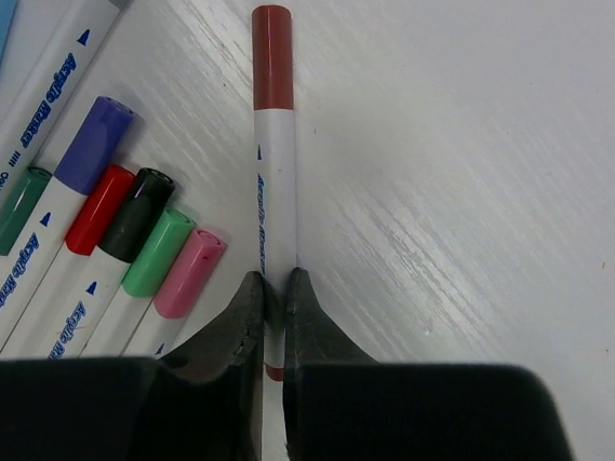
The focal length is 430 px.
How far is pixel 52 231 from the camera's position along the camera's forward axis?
134mm

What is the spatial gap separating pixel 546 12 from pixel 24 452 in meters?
0.166

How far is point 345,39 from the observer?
13.4 centimetres

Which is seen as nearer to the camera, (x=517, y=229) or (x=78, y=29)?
(x=78, y=29)

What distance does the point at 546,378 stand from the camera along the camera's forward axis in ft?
0.530

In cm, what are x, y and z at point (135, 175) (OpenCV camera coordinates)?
(-5.7, -1.8, 14.0)

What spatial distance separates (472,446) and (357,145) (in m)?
0.119

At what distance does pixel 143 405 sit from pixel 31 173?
130mm

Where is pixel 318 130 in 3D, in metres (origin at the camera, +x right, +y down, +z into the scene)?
(0.003, -0.033, 0.140)

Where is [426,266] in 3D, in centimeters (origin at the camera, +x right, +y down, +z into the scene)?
(4.1, 1.2, 15.1)

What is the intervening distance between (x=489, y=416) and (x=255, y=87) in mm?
121

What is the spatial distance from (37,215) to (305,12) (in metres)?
0.107

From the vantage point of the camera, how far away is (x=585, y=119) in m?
0.143

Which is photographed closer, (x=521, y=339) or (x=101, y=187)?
(x=101, y=187)

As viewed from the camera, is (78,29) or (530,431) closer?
(530,431)

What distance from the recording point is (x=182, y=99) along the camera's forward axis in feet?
0.446

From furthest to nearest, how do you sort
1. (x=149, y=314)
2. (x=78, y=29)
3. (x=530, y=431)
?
(x=149, y=314) → (x=78, y=29) → (x=530, y=431)

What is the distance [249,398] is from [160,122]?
0.328 feet

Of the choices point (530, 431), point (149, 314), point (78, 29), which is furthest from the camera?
point (149, 314)

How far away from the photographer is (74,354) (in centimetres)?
14.3

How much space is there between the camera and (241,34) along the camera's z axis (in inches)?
5.23

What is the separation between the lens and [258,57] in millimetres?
130

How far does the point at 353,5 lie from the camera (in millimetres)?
133
